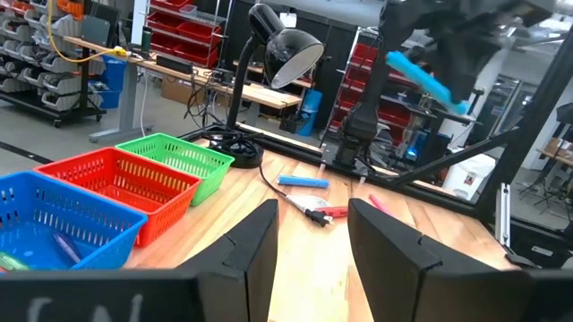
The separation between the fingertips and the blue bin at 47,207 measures 34.7 cm.
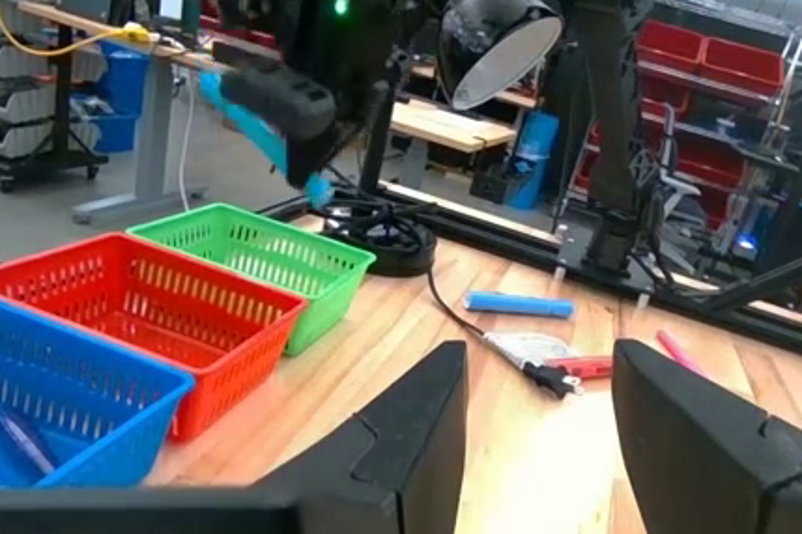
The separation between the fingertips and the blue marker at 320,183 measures 36.7 cm.
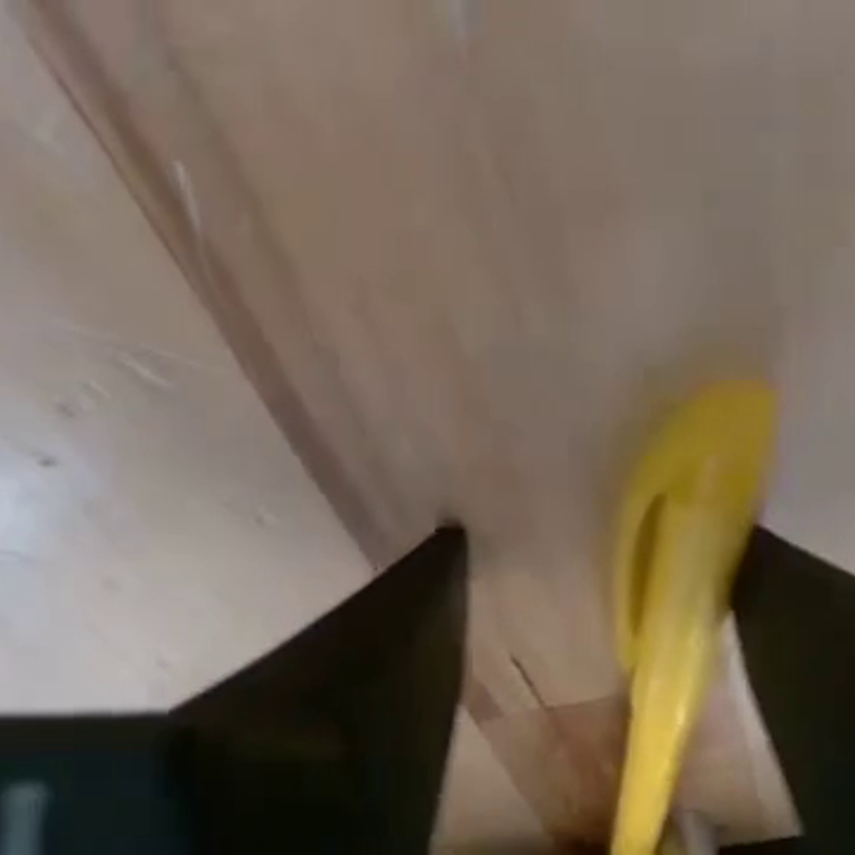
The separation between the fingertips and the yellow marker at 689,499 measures 1.9 cm.
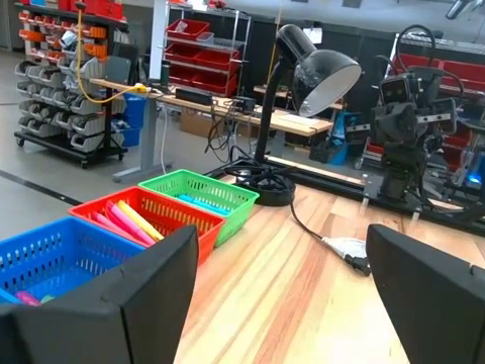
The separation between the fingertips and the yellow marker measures 35.4 cm.
